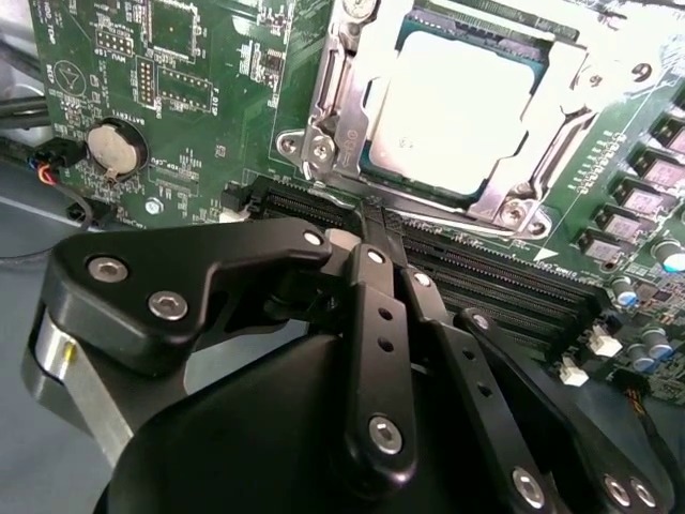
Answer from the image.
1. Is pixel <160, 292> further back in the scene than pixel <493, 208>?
no
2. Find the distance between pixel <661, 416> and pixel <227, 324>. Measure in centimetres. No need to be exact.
approx. 20 cm
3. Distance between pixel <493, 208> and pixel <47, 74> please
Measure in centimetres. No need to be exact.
approx. 17 cm
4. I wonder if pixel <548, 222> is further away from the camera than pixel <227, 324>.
yes
